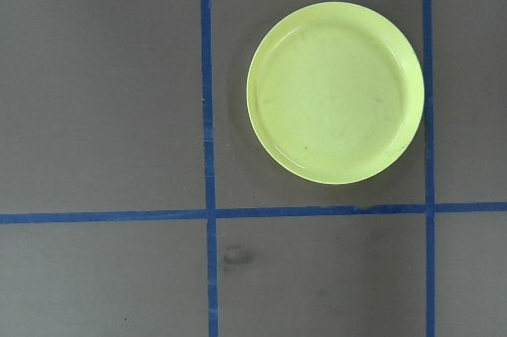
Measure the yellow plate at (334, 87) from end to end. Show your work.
True size ~ 18.6 cm
Endpoints: (335, 2), (335, 183)
Apparent size = 183 - 2 = 181 px
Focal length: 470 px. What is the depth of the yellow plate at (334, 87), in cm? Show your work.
Depth = focal length * true size / apparent size = 470 * 18.6 / 181 = 48.3 cm
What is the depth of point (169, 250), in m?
0.496
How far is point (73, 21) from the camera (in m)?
0.479
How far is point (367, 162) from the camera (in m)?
0.494
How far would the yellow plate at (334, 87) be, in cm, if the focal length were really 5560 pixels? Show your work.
Depth = focal length * true size / apparent size = 5560 * 18.6 / 181 = 571.4 cm
